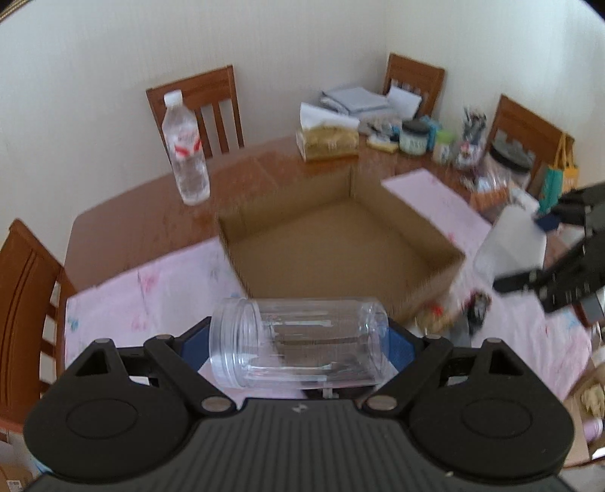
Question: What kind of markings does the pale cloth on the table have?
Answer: It has soft pink, flower-like blotches on a pale background.

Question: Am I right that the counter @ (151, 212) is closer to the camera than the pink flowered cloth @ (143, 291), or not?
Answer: no

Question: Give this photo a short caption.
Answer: Gripper holding a clear jar above a table

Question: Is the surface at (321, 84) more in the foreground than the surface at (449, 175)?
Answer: no

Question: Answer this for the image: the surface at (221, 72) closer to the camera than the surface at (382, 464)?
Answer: no

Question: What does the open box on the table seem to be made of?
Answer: It seems to be made of brown cardboard.

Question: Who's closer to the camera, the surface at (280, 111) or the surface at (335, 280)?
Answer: the surface at (335, 280)

